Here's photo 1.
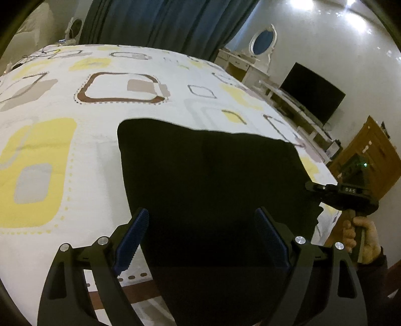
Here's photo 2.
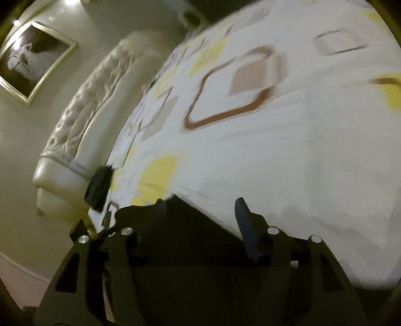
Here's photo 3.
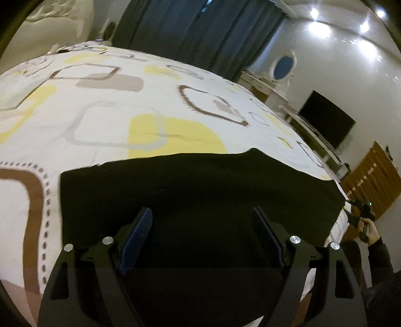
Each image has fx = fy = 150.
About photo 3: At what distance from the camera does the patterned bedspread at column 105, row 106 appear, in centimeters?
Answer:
Around 22.9 cm.
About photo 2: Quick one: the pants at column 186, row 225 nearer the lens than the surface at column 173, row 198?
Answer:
yes
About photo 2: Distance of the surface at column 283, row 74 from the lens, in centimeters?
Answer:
Close to 19.7 cm.
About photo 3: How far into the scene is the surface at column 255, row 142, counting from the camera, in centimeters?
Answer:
Estimated at 40.6 cm.
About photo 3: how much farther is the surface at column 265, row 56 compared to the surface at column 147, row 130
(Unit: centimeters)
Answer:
233.0 cm.
